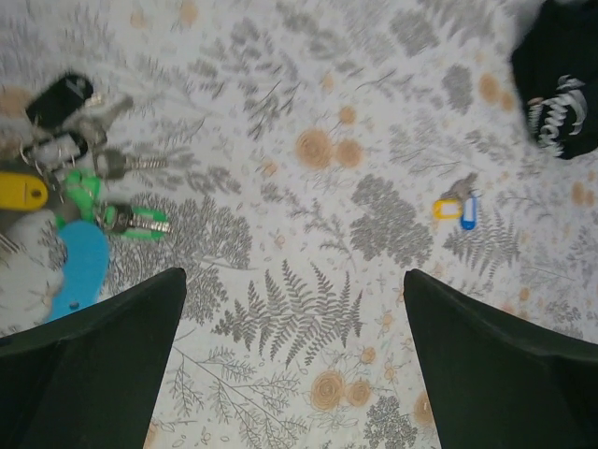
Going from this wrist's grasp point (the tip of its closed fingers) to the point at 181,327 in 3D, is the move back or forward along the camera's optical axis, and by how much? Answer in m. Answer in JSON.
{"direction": "forward", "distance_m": 0.144}

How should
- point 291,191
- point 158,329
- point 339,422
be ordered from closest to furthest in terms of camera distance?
point 158,329 → point 291,191 → point 339,422

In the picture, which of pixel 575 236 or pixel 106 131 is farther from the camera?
pixel 575 236

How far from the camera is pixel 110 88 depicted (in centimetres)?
26.8

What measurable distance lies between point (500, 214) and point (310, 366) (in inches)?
13.07

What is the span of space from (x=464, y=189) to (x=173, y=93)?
35.2 centimetres

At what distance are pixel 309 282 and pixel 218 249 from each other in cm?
9.5

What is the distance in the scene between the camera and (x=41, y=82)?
0.247 meters

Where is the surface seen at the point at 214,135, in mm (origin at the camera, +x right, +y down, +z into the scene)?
(-73, -79, 305)

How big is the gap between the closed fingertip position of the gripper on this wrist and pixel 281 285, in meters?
0.190

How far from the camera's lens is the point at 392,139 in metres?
0.398

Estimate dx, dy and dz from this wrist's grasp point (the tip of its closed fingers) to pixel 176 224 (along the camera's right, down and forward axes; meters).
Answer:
(-0.096, -0.022, 0.142)

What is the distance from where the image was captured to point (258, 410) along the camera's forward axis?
325mm

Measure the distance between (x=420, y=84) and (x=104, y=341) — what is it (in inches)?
16.73

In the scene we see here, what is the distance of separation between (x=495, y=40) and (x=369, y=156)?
0.278m

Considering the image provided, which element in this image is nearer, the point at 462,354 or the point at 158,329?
the point at 462,354

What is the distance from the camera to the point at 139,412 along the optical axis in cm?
10.8

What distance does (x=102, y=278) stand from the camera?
0.262 metres

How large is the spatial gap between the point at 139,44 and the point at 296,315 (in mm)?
262

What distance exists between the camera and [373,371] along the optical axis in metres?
0.386

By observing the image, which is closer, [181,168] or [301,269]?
[181,168]

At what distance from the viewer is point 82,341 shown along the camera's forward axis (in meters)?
0.080

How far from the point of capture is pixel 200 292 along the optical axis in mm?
300

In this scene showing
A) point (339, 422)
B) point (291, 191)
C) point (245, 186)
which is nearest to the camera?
point (245, 186)

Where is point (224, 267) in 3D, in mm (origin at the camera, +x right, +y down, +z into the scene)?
(-65, 33, 310)

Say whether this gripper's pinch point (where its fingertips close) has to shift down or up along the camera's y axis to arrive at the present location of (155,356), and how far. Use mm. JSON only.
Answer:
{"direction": "down", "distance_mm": 24}

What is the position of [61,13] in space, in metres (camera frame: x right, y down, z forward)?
(-0.169, -0.151, 0.253)
